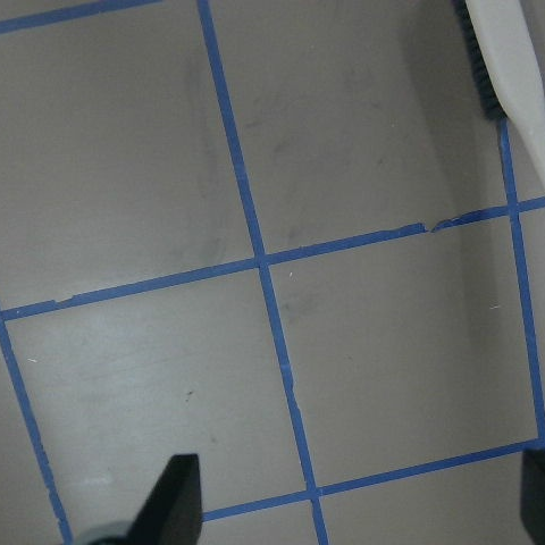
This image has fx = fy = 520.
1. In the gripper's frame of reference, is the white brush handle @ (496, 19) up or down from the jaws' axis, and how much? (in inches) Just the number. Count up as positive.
+9.1
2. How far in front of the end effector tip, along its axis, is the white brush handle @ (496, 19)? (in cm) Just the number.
26.7
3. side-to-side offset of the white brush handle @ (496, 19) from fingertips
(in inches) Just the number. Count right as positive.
+4.9
